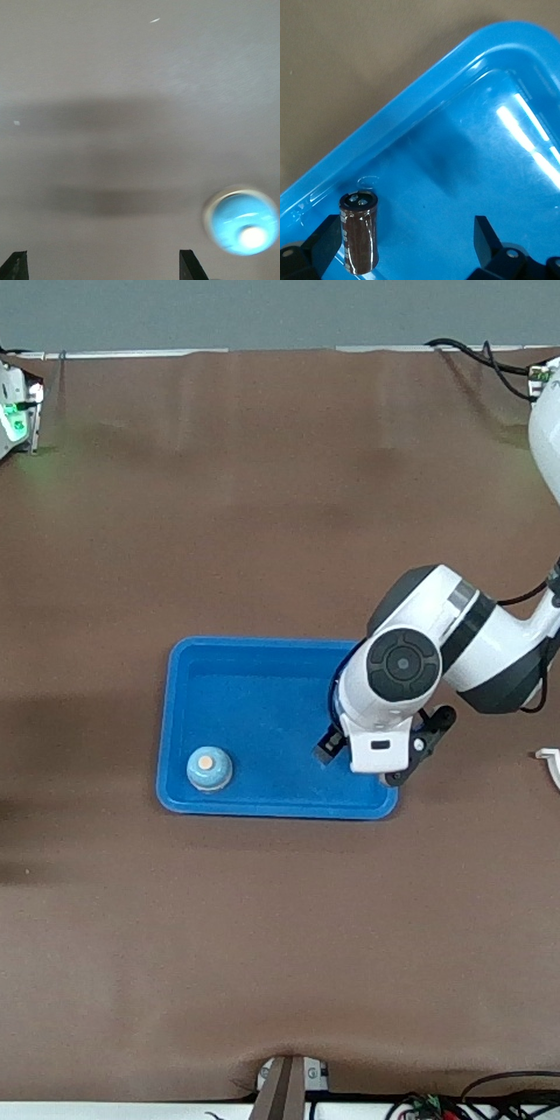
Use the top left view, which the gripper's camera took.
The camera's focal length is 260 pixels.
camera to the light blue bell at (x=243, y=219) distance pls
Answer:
225 mm.
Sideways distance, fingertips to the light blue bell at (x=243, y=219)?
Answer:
Right by 119 mm.
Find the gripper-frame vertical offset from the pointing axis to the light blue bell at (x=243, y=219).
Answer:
Up by 1 mm.
